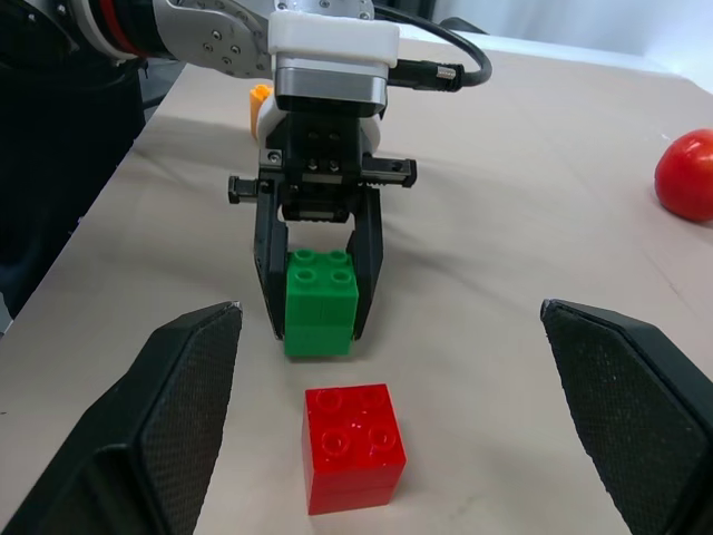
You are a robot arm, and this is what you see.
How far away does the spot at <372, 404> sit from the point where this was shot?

Along the camera's viewing axis, the spot at <372, 404> is 162 mm out.

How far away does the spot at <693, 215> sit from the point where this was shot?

Along the camera's viewing axis, the spot at <693, 215> is 355 mm out.

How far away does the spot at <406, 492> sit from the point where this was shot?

Along the camera's viewing axis, the spot at <406, 492> is 172 mm out.

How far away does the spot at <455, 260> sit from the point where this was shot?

Along the camera's viewing axis, the spot at <455, 260> is 280 mm out.

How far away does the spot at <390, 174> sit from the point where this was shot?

Along the camera's viewing axis, the spot at <390, 174> is 214 mm out.

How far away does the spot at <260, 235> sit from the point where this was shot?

Along the camera's viewing axis, the spot at <260, 235> is 204 mm out.

